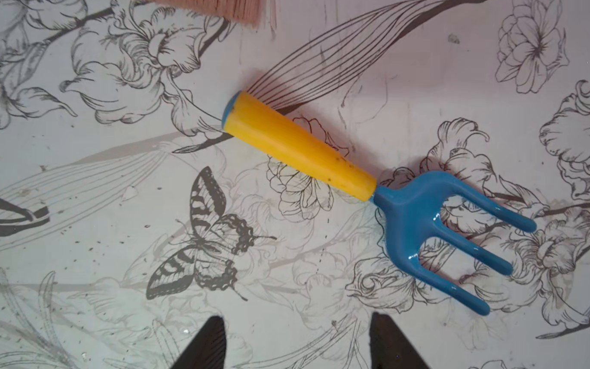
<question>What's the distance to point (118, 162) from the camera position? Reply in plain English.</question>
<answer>Point (118, 162) sits 7.3 in from the camera.</answer>
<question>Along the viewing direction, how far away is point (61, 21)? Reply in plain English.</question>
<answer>The camera is separated from point (61, 21) by 6.7 in.</answer>
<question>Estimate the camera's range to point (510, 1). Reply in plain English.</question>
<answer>Point (510, 1) has a depth from the camera of 7.5 in.</answer>
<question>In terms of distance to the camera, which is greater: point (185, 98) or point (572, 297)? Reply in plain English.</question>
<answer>Of point (185, 98) and point (572, 297), the more remote from the camera is point (572, 297).</answer>
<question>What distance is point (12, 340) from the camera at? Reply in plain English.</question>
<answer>The distance from the camera to point (12, 340) is 7.8 in.</answer>
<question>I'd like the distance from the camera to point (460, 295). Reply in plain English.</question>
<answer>Point (460, 295) lies at roughly 8.3 in from the camera.</answer>
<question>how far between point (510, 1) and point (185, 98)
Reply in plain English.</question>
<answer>Measured in 3D, the distance from point (510, 1) to point (185, 98) is 9.0 in.</answer>
